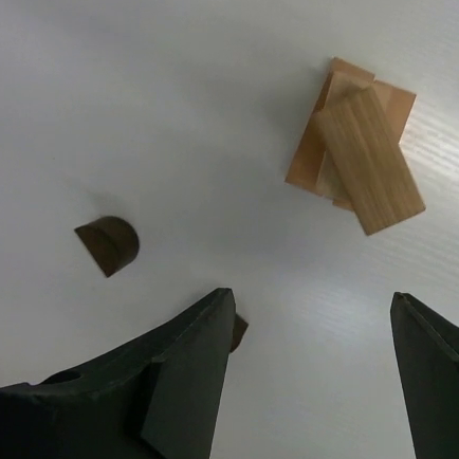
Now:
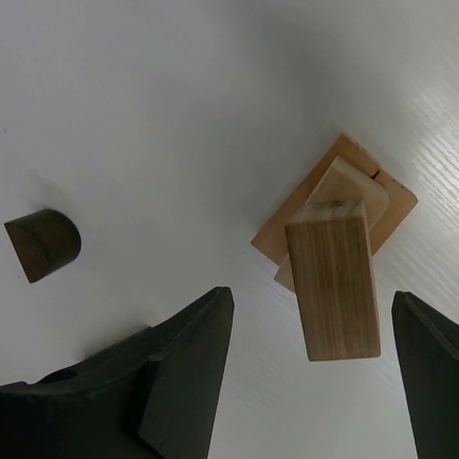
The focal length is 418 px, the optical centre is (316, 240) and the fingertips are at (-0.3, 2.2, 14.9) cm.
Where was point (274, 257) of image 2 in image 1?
[309, 184]
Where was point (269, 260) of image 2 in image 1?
[305, 191]
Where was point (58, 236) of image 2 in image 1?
[121, 232]
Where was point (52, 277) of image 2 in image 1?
[124, 270]
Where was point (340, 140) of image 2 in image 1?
[333, 62]
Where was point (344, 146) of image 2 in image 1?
[338, 65]
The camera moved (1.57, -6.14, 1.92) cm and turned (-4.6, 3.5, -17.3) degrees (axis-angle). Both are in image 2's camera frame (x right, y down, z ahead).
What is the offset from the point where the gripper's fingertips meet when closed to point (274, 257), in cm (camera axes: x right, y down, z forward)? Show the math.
In image 1: (309, 184)
Lens distortion: small
With the camera's turn undone = (309, 184) rotated by (4.6, -3.5, 17.3) degrees = (306, 146)
Disparity in y = 146 − 257 = -111 px
Pixels from centre = 146 − 240 = -94 px
Depth = (focal length × move down − pixels from centre × move ahead) ÷ disparity = (418 × (-6.14) − (-94) × 1.92) ÷ (-111) = (-2566.52 − (-180.48)) ÷ (-111) = -2386.04 ÷ (-111) = 21.5 cm
Right of the camera = (x − centre x) × depth ÷ focal length = (274 − 316) × 21.5 ÷ 418 = -2.2 cm
Down from the camera = (y − centre y) × depth ÷ focal length = (257 − 240) × 21.5 ÷ 418 = 0.9 cm
From the fingertips = (right, down, depth) − fingertips = (-2.2, 0.9, 21.5) − (-0.3, 2.2, 14.9) = (-1.9, -1.3, 6.6) cm
Between the fingers? no
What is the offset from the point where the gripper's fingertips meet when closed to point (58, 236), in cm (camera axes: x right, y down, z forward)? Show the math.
In image 1: (121, 232)
Lens distortion: small
With the camera's turn undone = (121, 232) rotated by (4.6, -3.5, 17.3) degrees = (104, 134)
Disparity in y = 134 − 236 = -102 px
Pixels from centre = 134 − 240 = -106 px
Depth = (focal length × move down − pixels from centre × move ahead) ÷ disparity = (418 × (-6.14) − (-106) × 1.92) ÷ (-102) = (-2566.52 − (-203.52)) ÷ (-102) = -2363 ÷ (-102) = 23.2 cm
Right of the camera ≈ -14.5 cm
Down from the camera ≈ -0.3 cm
From the fingertips = (right, down, depth) − fingertips = (-14.5, -0.3, 23.2) − (-0.3, 2.2, 14.9) = (-14.2, -2.5, 8.3) cm
Between the fingers? no
